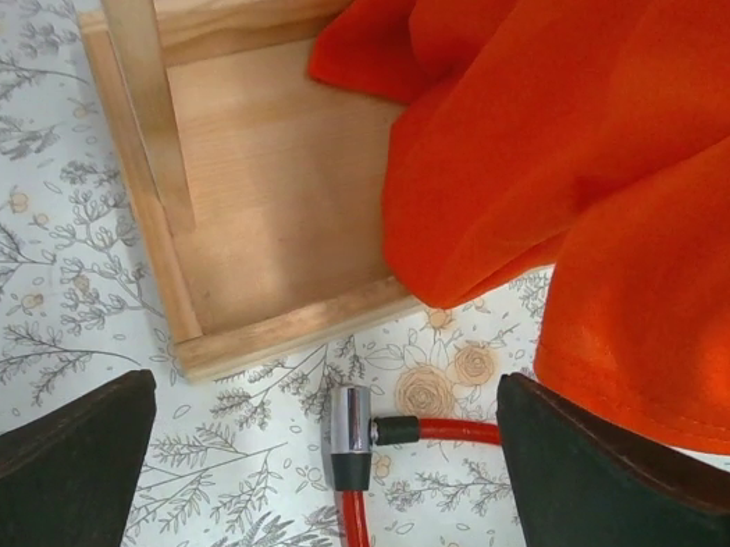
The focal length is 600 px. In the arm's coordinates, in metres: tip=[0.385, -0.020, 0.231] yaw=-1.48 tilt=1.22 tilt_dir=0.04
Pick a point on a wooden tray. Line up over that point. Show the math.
Wooden tray: pixel (252, 146)
Where the gripper would land: (275, 462)
Offset right in the picture ~ -0.024 m
Offset up in the picture ~ 0.209 m
Picture right, in the arm's axes = (cos(yaw), sin(yaw)) = (cos(-1.48), sin(-1.48)) = (0.091, -0.996)
Picture up, in the arm's axes = (-sin(yaw), cos(yaw)) = (0.996, 0.091)
Move = offset right * picture right + offset up * picture up = -0.024 * (0.091, -0.996) + 0.209 * (0.996, 0.091) = (0.206, 0.043) m
Target = tip + move = (0.385, -0.020) + (0.206, 0.043) = (0.591, 0.023) m
Distance to move = sqrt(0.206**2 + 0.043**2) = 0.210 m
Lined up already (within 0.02 m)? 0.210 >= 0.02, so no
